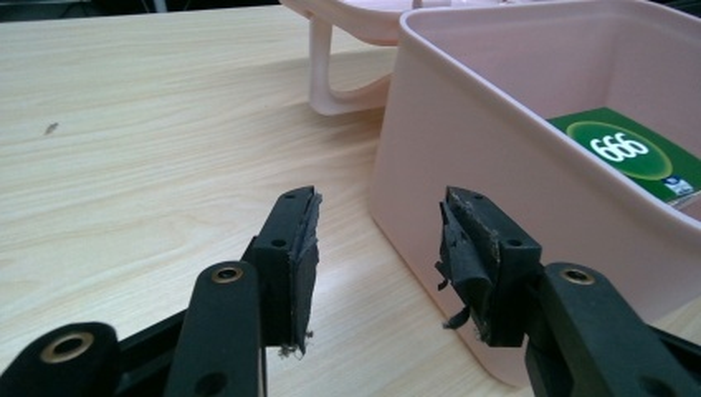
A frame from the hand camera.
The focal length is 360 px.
The range from the camera to the surface at (622, 37) is 26.1 centimetres.
The range from the camera to the surface at (15, 187) is 22.9 centimetres.
The range from the camera to the surface at (382, 300) is 20.6 centimetres.
The range from the camera to the surface at (429, 37) is 18.9 centimetres.
The range from the camera to the surface at (141, 373) is 6.0 centimetres.
